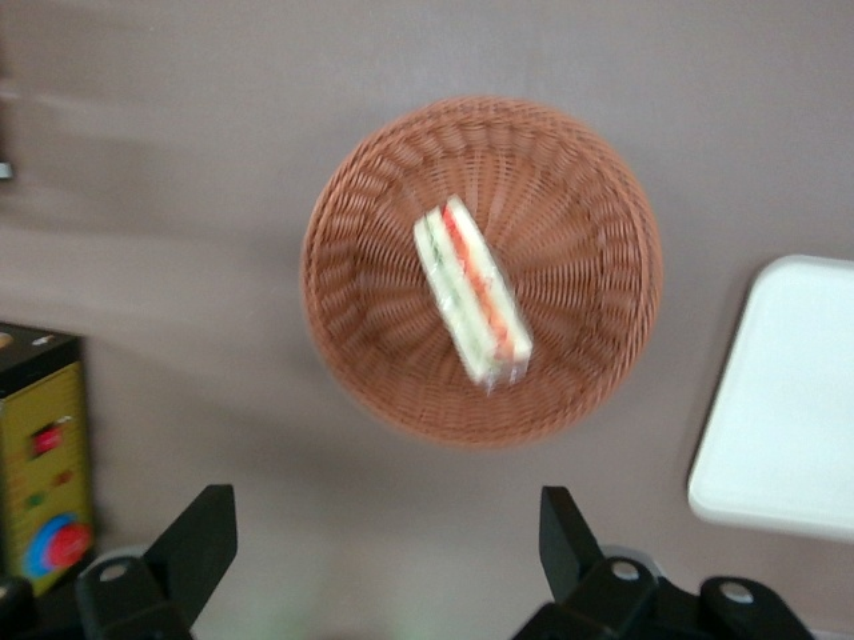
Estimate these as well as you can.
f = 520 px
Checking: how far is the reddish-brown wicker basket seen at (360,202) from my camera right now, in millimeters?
433 mm
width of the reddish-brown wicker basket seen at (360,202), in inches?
11.3 in
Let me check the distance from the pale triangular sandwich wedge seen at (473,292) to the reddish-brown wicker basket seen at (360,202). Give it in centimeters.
13.0 cm
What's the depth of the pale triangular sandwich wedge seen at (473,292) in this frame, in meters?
0.381 m
